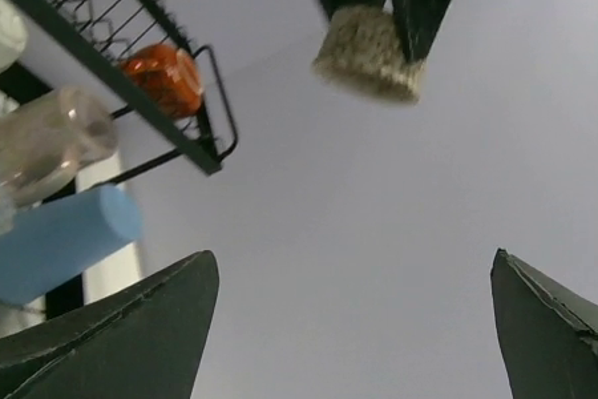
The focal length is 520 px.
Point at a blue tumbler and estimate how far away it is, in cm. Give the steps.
Location: (63, 236)
Edge pixels: (36, 207), (75, 275)
Size in pixels = sqrt((75 - 36)**2 + (275 - 207)**2) = 78 px
True size ~ 7.2 cm
Depth = focal length * true size / size in pixels = 520 * 7.2 / 78 = 48.0 cm
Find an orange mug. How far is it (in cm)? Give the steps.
Location: (161, 68)
Edge pixels: (142, 49), (200, 107)
Size in pixels = sqrt((200 - 142)**2 + (107 - 49)**2) = 82 px
True size ~ 8.0 cm
Depth = focal length * true size / size in pixels = 520 * 8.0 / 82 = 50.7 cm
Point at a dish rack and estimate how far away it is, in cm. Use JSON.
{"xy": [84, 3], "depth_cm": 68.1}
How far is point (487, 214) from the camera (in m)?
0.703
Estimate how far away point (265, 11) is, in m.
0.810
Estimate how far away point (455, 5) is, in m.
0.831
